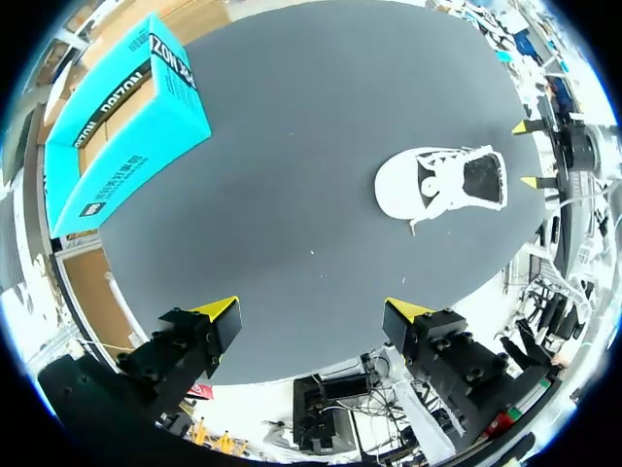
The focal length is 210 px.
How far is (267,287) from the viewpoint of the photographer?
0.978ft

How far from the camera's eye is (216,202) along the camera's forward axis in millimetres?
275

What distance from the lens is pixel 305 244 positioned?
0.292 meters

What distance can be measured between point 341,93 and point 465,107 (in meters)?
0.264

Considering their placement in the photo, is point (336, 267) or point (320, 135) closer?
point (320, 135)

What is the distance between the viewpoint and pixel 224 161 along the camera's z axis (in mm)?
267

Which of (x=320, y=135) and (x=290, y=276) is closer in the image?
(x=320, y=135)

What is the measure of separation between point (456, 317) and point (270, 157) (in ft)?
0.901

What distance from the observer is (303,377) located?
118.8 cm

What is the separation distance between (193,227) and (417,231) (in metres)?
0.351

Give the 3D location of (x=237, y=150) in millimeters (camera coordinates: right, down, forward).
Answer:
(-108, -112, 266)

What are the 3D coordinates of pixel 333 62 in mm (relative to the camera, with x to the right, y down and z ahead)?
(34, -269, 252)

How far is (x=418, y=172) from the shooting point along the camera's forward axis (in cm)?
23.1

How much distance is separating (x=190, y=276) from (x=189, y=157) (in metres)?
0.192

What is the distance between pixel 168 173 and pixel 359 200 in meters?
0.303

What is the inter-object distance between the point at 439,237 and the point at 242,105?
383mm

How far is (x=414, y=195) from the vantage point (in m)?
0.234

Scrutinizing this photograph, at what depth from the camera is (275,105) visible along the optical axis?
0.852ft

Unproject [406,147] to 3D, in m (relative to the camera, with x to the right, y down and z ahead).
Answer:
(0.146, -0.127, 0.280)

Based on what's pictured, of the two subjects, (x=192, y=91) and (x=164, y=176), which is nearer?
(x=192, y=91)

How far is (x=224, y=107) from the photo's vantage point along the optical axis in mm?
254
